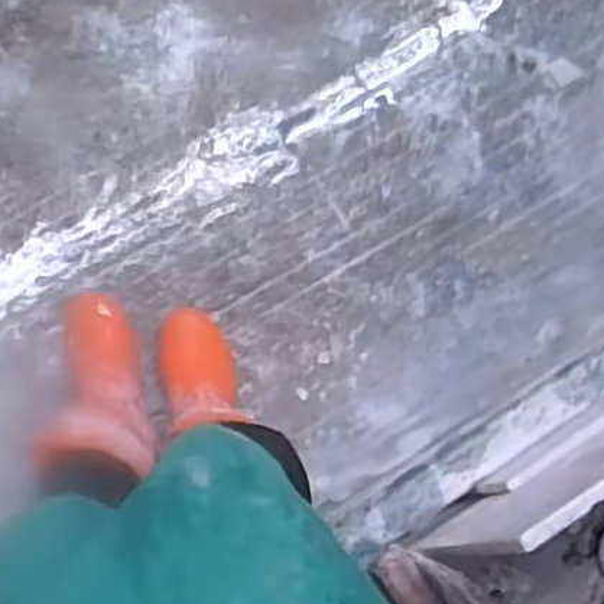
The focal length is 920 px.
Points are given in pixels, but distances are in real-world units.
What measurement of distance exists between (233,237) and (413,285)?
233mm

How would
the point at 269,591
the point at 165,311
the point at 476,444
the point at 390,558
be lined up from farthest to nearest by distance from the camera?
the point at 165,311, the point at 476,444, the point at 390,558, the point at 269,591

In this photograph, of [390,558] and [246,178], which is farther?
[246,178]

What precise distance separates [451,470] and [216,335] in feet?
1.088

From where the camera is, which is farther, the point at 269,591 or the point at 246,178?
the point at 246,178

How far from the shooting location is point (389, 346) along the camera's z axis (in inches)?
45.13

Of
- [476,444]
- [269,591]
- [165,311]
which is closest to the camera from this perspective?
[269,591]

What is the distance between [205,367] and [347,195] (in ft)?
0.932

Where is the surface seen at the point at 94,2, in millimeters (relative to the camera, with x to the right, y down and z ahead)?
(-267, -383, 1171)

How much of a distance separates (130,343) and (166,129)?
0.281 metres

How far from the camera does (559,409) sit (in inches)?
37.52

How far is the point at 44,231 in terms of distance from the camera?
44.30 inches

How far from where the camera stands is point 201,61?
46.28 inches

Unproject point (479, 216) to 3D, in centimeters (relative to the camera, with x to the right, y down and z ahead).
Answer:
(21.9, -10.7, 117.9)

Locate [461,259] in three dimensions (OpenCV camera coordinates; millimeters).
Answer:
(197, -52, 1168)

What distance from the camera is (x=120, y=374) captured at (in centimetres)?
105.3

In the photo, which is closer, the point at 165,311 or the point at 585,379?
the point at 585,379

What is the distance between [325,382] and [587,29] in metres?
0.560

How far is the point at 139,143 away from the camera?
115.4 cm

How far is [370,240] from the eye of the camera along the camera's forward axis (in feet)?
3.823

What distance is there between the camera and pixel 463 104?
3.910ft

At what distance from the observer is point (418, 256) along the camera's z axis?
1163mm

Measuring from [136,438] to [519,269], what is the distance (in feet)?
1.818
